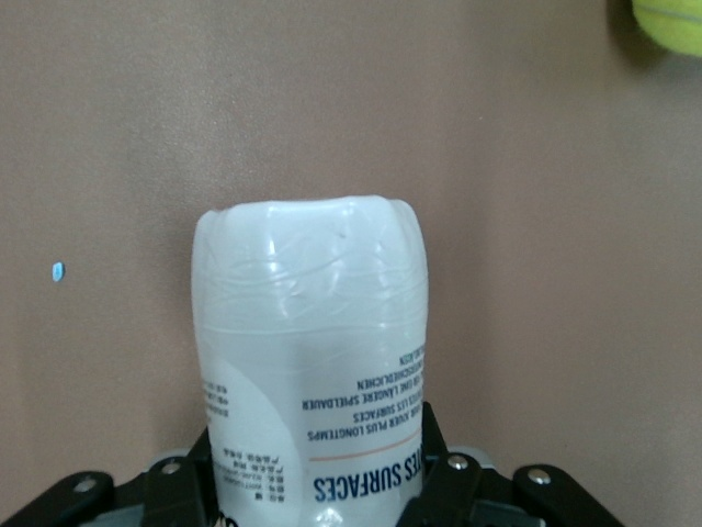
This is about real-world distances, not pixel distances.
spatial distance the spot at x=40, y=477 to the spot at x=132, y=205:
0.113 m
depth of the spot at x=40, y=477:
0.165 m
the can seen at x=310, y=362 camera depth:
0.103 m
shallower of the spot at x=506, y=269 and the spot at x=132, y=205:
the spot at x=132, y=205
straight-line distance the can seen at x=310, y=362 to the spot at x=615, y=63:
0.185 m
camera-to-spot at x=6, y=371 distance:
0.160 m
the spot at x=269, y=436 camera range:
0.105 m
